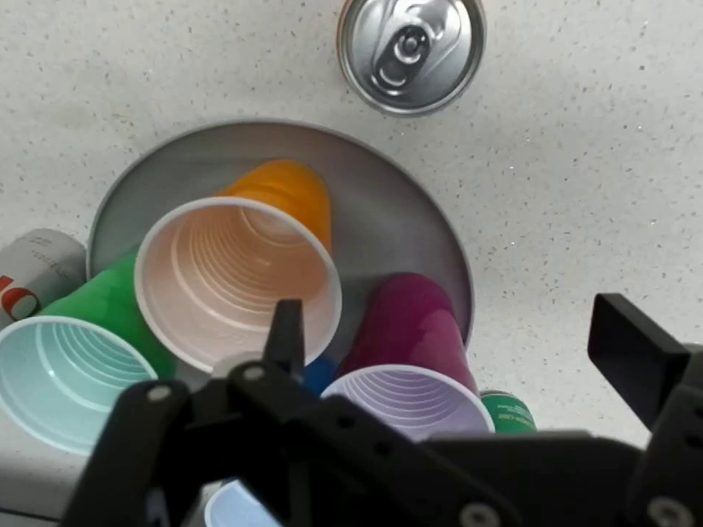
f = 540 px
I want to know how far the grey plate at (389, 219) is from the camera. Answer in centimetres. Depth: 33.8 centimetres.
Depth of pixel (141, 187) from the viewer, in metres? The camera is 0.337 metres from pixel (141, 187).
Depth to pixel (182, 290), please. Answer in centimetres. It's 26.6 centimetres away.
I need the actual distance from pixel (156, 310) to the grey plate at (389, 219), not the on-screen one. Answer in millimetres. Estimated: 153 millimetres.
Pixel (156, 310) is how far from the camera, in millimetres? I'd estimate 251 millimetres.
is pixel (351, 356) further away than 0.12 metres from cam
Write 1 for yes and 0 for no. 1
